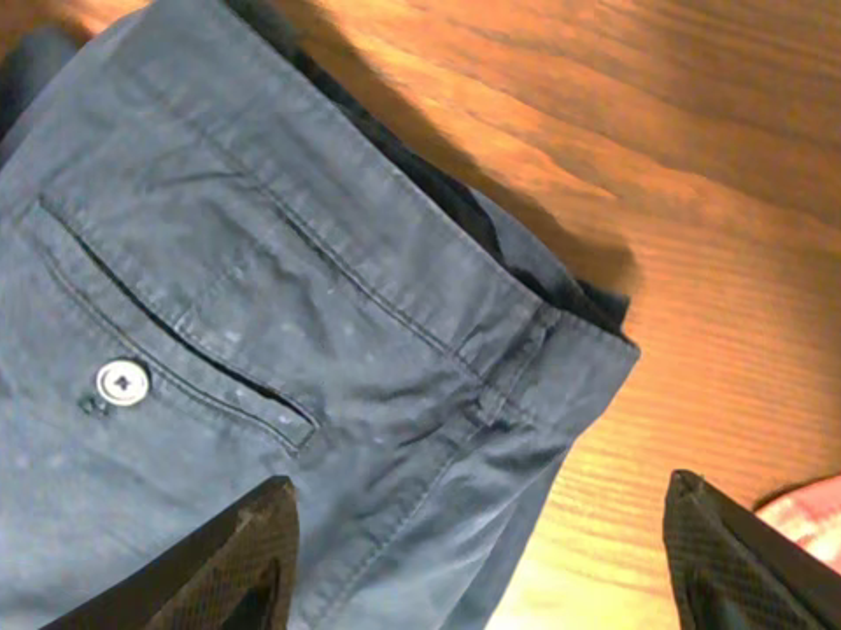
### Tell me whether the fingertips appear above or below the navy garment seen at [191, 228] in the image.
The fingertips appear below the navy garment seen at [191, 228] in the image.

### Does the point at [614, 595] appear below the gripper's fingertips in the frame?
Yes.

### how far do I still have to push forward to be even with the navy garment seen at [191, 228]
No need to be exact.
About 14 cm.

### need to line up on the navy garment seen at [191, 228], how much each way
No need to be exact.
11 cm left and 1 cm up, roughly.

